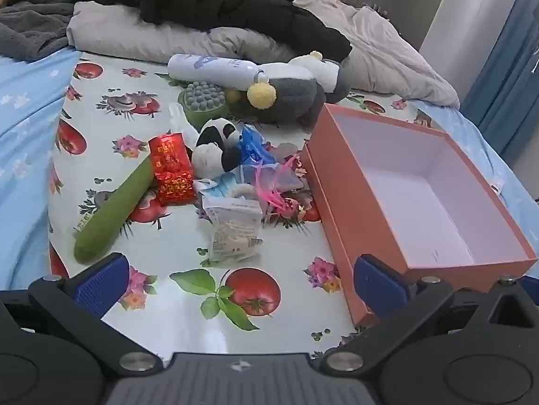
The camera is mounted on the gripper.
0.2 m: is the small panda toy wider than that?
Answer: No.
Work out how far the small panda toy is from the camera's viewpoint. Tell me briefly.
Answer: Approximately 0.517 m.
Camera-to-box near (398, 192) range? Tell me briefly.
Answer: Roughly 0.640 m from the viewpoint.
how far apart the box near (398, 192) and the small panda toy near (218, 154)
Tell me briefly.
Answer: Approximately 0.367 m.
